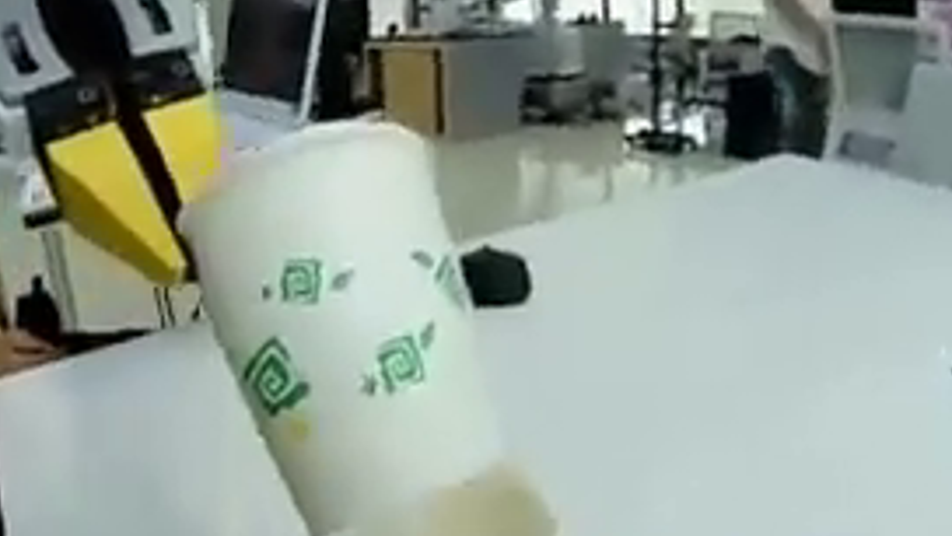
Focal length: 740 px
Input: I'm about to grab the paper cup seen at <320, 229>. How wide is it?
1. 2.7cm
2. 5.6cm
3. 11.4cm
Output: 2
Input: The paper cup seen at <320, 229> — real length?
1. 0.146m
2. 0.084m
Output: 2
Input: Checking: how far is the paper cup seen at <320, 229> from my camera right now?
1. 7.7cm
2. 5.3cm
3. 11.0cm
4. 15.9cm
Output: 4
